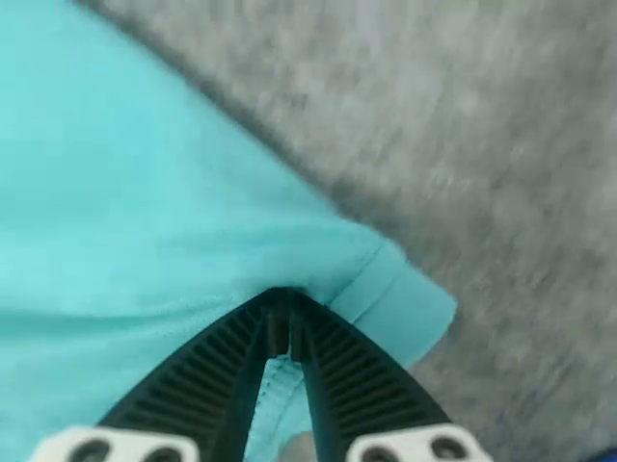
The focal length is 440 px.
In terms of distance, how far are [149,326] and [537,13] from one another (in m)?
0.149

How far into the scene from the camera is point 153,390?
0.088m

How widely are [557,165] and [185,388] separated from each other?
0.420 ft

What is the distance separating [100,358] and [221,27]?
0.346 ft

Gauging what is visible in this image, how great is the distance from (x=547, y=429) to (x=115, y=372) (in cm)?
15.5

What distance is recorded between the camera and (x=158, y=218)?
129mm

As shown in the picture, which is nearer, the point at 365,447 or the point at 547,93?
the point at 365,447

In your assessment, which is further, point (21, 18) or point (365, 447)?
point (21, 18)

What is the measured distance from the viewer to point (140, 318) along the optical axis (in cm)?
13.5

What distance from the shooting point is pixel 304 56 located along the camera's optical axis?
4.99 inches

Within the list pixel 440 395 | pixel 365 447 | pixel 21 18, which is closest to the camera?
pixel 365 447

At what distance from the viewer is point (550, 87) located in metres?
0.134

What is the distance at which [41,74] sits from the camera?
0.119 meters

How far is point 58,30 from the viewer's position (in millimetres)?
117

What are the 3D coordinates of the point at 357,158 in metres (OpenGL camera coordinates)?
(0.016, 0.021, -0.135)

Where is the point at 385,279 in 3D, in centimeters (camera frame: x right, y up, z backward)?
(2.5, -1.6, -13.6)

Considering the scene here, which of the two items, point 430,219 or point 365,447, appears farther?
point 430,219

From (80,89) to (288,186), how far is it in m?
0.063

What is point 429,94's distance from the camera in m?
0.132

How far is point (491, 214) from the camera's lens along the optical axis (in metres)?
0.142

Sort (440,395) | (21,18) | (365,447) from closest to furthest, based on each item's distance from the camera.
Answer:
(365,447) → (21,18) → (440,395)

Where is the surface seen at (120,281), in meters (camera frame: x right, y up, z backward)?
(-0.055, -0.016, -0.132)

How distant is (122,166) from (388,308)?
0.296 ft
